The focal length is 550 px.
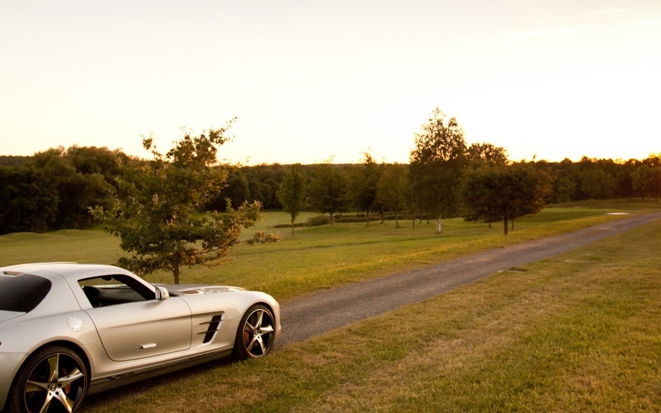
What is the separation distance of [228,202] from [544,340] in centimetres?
786

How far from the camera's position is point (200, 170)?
13018mm

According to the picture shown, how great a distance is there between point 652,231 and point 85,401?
3623 cm

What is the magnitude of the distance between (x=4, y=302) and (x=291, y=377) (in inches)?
130

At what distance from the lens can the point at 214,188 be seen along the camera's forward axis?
13.4m

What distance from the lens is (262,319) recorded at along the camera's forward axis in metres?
7.82

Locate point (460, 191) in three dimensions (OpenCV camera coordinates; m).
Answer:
(10.09, -1.23, 42.91)

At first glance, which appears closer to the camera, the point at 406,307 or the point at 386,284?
the point at 406,307

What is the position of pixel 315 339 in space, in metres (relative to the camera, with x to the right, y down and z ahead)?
(-0.24, 2.09, 8.74)

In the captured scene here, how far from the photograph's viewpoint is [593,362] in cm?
726

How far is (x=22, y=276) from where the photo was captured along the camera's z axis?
5.87 meters

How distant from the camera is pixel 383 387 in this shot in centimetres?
640

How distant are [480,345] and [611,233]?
1148 inches

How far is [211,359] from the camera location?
7081mm

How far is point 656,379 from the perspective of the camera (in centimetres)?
661

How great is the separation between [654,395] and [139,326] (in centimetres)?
565

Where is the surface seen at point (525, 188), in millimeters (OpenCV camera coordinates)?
(13295, -1267, 37662)

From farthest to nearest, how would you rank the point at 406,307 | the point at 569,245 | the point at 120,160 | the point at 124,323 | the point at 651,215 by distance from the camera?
the point at 651,215, the point at 569,245, the point at 120,160, the point at 406,307, the point at 124,323

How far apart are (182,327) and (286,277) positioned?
11.7 metres

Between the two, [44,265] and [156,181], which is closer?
[44,265]

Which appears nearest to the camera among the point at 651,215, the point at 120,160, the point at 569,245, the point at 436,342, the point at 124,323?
the point at 124,323

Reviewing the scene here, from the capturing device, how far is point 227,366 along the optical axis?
730 centimetres

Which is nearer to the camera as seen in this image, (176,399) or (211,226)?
(176,399)
